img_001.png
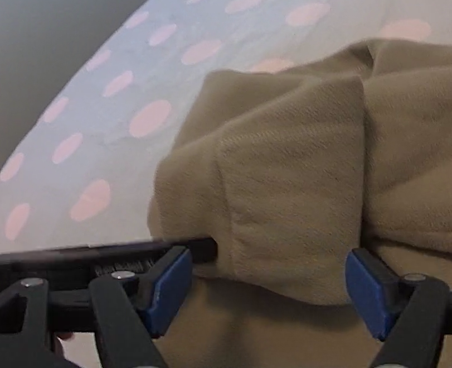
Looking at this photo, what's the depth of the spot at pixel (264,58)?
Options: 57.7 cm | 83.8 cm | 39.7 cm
57.7 cm
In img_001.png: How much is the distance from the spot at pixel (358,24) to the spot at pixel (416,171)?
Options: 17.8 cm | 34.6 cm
34.6 cm
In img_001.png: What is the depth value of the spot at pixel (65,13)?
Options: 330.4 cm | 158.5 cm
158.5 cm
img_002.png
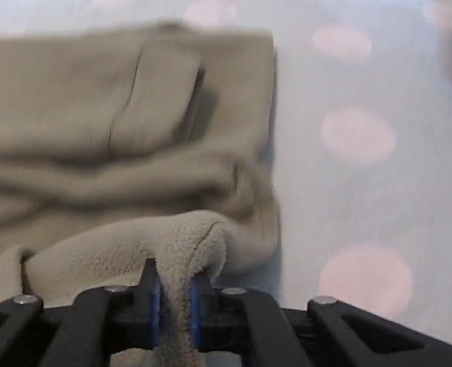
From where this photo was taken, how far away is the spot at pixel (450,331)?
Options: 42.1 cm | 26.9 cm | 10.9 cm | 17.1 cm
26.9 cm
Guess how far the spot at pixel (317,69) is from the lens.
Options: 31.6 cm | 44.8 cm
44.8 cm
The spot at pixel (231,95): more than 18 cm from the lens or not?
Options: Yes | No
Yes
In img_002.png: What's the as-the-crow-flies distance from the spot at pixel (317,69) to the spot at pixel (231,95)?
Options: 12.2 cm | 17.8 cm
12.2 cm
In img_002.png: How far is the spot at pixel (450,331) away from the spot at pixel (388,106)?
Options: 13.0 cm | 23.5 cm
23.5 cm
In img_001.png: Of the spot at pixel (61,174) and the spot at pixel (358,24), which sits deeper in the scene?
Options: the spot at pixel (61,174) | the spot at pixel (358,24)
the spot at pixel (61,174)
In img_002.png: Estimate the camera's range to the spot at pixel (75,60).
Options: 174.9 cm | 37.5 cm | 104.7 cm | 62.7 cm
37.5 cm
